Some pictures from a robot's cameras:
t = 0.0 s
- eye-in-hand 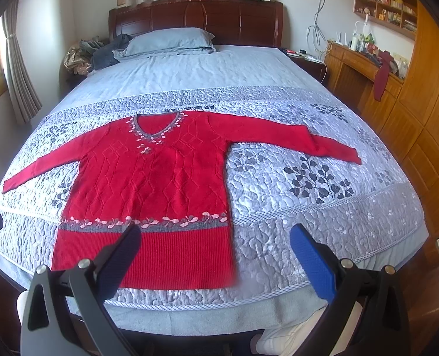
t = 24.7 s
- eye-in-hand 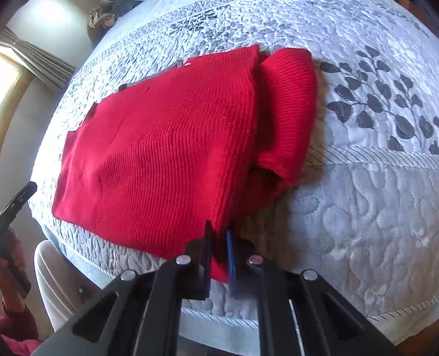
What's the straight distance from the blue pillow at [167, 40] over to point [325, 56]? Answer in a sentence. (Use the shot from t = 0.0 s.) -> The Euclidean distance from the blue pillow at [167, 40] to point [325, 56] measures 189.4cm.
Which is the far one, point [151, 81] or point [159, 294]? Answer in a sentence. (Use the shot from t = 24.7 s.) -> Between point [151, 81] and point [159, 294], the more distant from the lens is point [151, 81].
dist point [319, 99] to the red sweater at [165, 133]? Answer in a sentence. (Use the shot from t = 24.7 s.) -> As the crow flies, point [319, 99] to the red sweater at [165, 133] is 15.2cm.
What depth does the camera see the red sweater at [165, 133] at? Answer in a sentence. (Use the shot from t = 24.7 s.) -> The estimated depth of the red sweater at [165, 133] from the camera is 16.1cm.
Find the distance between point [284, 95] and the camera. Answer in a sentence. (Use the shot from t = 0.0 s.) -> In camera coordinates, point [284, 95] has a depth of 70.7cm.
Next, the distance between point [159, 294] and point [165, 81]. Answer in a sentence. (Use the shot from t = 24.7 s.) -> Point [159, 294] and point [165, 81] sit about 26.9cm from each other.
